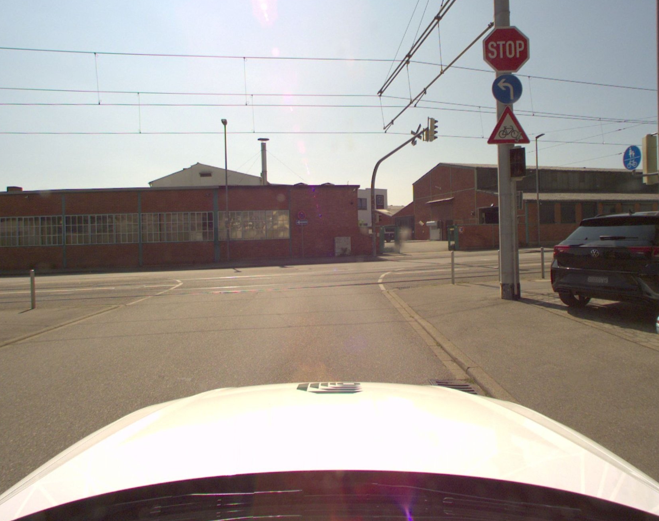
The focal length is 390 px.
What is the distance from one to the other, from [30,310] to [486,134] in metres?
9.52

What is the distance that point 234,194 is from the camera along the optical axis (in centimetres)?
2636

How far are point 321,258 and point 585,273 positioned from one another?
64.1ft

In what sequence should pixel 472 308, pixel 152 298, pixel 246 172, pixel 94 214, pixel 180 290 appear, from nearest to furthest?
1. pixel 472 308
2. pixel 152 298
3. pixel 180 290
4. pixel 94 214
5. pixel 246 172

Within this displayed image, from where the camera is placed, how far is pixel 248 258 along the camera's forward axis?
85.5 feet

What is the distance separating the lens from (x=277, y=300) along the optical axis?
8797 mm

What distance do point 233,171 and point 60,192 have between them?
18668mm

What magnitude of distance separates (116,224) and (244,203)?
8.81 metres

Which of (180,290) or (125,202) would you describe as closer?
(180,290)

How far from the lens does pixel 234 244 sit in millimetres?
26574

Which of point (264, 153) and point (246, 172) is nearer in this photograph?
point (264, 153)

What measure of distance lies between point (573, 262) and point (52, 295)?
12.2 m

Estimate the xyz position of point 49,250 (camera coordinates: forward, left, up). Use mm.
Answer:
(25699, 18797, 677)

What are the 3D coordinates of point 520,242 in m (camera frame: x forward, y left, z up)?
(32.75, -15.95, 1.58)

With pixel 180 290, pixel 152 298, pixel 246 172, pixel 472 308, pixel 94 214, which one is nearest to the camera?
pixel 472 308

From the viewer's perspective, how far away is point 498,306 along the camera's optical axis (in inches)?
270

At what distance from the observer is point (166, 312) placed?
301 inches

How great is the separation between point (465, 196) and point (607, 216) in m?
36.3

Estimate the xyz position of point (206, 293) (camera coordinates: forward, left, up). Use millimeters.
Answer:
(9922, 3152, -827)

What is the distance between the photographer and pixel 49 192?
83.6 feet

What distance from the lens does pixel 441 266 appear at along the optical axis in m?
16.1

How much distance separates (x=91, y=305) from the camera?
27.9 feet

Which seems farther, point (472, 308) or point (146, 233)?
point (146, 233)
